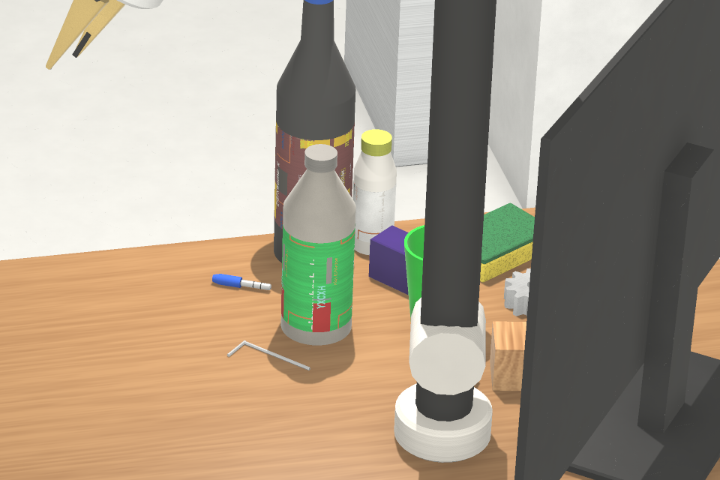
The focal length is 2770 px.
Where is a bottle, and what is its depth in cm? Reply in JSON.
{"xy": [318, 253], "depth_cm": 256.0}
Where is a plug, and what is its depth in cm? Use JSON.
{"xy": [238, 282], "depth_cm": 268.7}
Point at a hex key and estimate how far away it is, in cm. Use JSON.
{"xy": [268, 352], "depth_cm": 259.9}
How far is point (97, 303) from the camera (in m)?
2.66
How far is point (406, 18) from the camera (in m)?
4.21
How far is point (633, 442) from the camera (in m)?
2.49
